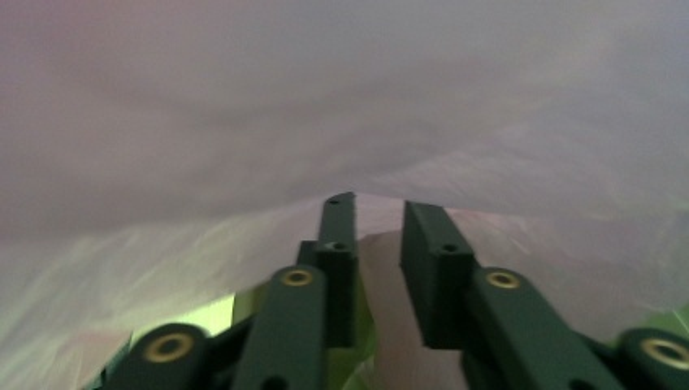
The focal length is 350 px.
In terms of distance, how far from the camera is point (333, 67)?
112mm

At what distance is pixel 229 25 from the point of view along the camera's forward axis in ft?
0.349
